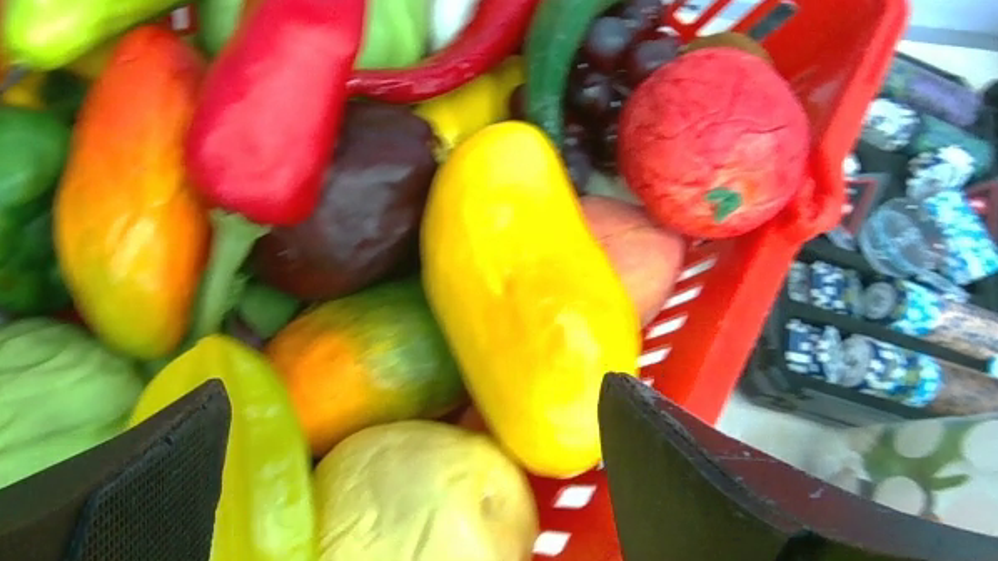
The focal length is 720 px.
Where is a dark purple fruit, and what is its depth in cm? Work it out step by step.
Pixel: (611, 34)
Endpoints: (593, 65), (619, 19)
Size in the image = sqrt((619 - 593)^2 + (65 - 19)^2) = 53 px
Physical size: about 2.1 cm
Distance = focal length * physical size / size in the image = 720 * 2.1 / 53 = 28.5 cm
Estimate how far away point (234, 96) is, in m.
0.213
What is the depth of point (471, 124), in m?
0.301
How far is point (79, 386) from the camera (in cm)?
22.2
